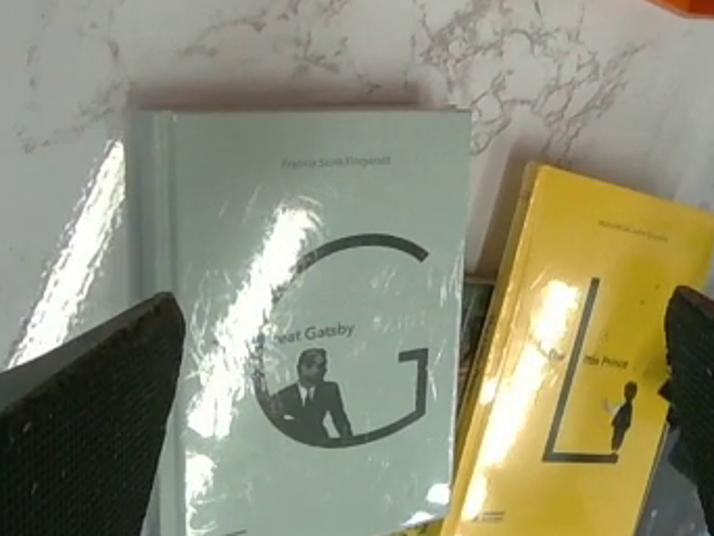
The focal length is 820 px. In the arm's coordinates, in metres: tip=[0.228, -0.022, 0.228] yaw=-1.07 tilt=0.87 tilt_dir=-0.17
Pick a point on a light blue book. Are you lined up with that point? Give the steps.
Light blue book: pixel (301, 230)
Spot straight below the gripper: (93, 145)
Error right in the image ~ 0.078 m
Error up in the image ~ -0.043 m
Image right, in the arm's axes = (cos(yaw), sin(yaw)) = (cos(-1.07), sin(-1.07)) = (0.480, -0.877)
Image up, in the arm's axes = (-sin(yaw), cos(yaw)) = (0.877, 0.480)
Move = error right * image right + error up * image up = 0.078 * (0.480, -0.877) + (-0.043) * (0.877, 0.480) = (0.000, -0.089) m
Target = tip + move = (0.228, -0.022) + (0.000, -0.089) = (0.228, -0.111) m
Length of the move = sqrt(0.000**2 + (-0.089)**2) = 0.089 m
Lined up (within 0.02 m)? 0.089 >= 0.02, so no
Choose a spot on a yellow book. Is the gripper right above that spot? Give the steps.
Yellow book: pixel (566, 418)
Spot straight below the gripper: (93, 145)
Error right in the image ~ 0.231 m
Error up in the image ~ -0.176 m
Image right, in the arm's axes = (cos(yaw), sin(yaw)) = (cos(-1.07), sin(-1.07)) = (0.480, -0.877)
Image up, in the arm's axes = (-sin(yaw), cos(yaw)) = (0.877, 0.480)
Move = error right * image right + error up * image up = 0.231 * (0.480, -0.877) + (-0.176) * (0.877, 0.480) = (-0.043, -0.287) m
Target = tip + move = (0.228, -0.022) + (-0.043, -0.287) = (0.185, -0.309) m
Length of the move = sqrt((-0.043)**2 + (-0.287)**2) = 0.290 m
Lined up (within 0.02 m)? 0.290 >= 0.02, so no
